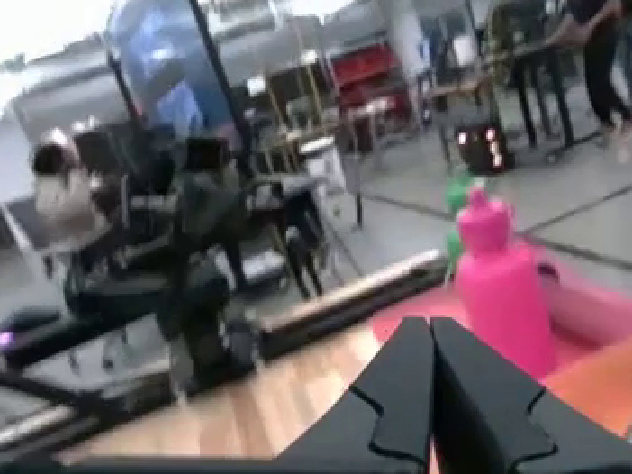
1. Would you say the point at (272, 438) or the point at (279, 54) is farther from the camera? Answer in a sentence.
The point at (279, 54) lies farther out.
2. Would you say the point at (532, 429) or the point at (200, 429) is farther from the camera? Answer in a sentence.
The point at (200, 429) lies farther out.
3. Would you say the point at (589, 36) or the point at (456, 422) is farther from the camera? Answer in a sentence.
The point at (589, 36) lies farther out.
